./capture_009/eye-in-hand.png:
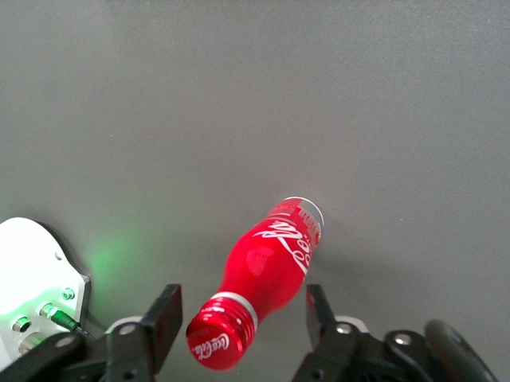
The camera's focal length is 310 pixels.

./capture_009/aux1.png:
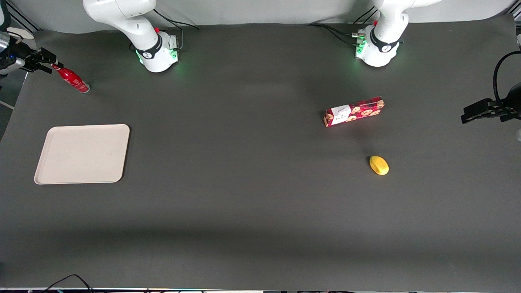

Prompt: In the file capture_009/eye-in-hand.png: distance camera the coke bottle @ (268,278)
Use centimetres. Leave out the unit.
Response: 16.2

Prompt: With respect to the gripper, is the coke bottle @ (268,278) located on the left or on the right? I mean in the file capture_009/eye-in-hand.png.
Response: right

